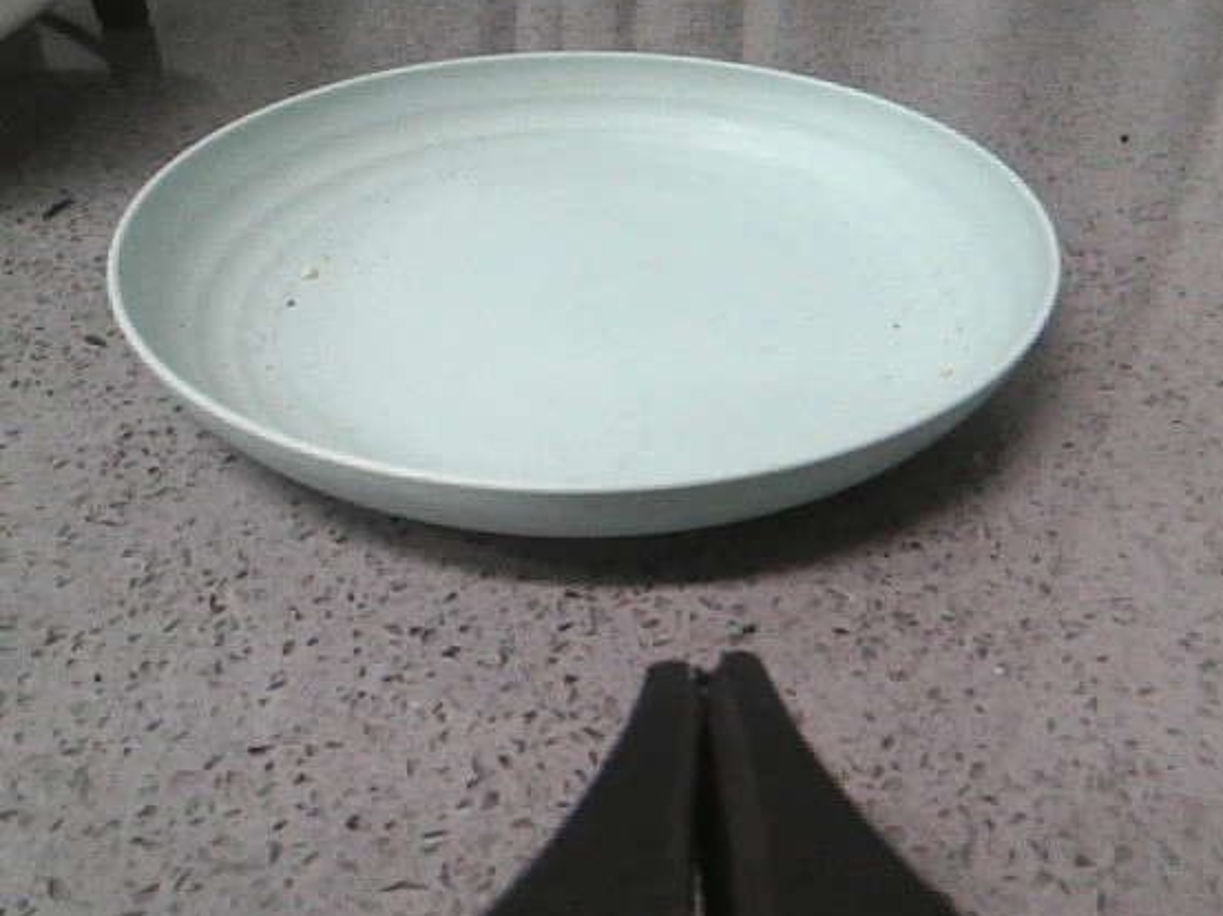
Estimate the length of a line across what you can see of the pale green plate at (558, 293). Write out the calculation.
Physical size: about 18.4 cm
Edges: (111, 294), (1056, 294)
Size in the image = 1056 - 111 = 945 px
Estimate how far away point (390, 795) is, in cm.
15.7
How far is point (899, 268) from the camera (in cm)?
27.6
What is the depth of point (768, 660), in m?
0.179
